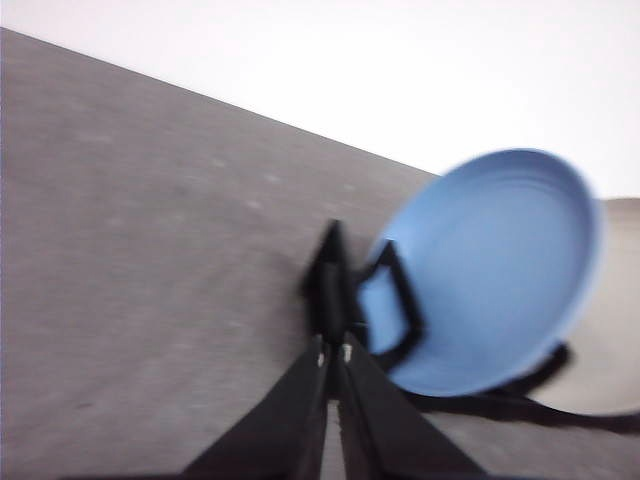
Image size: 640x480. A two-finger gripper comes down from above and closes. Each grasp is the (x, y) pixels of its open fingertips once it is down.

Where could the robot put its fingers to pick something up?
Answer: [[297, 278], [368, 304]]

